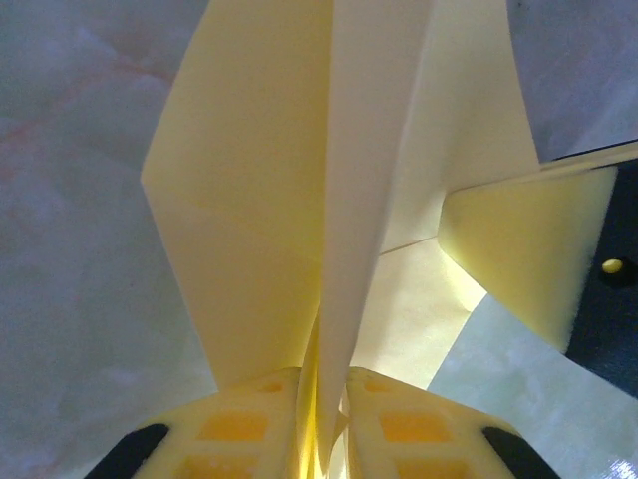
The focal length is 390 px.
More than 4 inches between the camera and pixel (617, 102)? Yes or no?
yes
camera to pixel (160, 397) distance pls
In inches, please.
3.6 inches
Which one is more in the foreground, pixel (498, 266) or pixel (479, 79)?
pixel (498, 266)
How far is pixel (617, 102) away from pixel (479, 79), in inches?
2.6 inches
